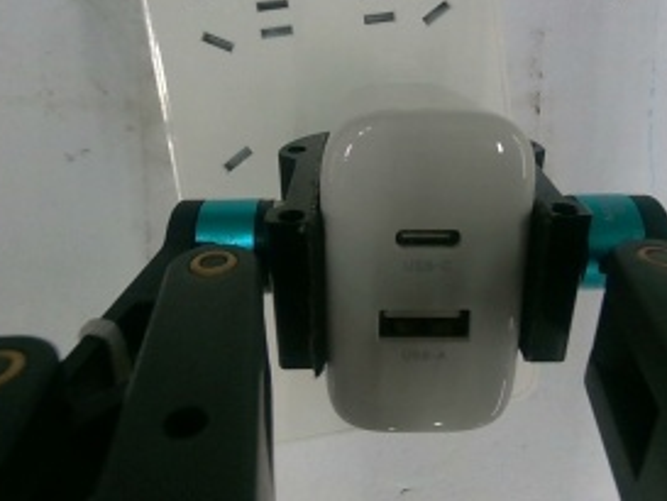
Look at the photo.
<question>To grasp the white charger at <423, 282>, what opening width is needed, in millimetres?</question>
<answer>Around 29 millimetres across.</answer>
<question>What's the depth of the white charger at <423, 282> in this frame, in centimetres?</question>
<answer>About 7.5 centimetres from the camera.</answer>
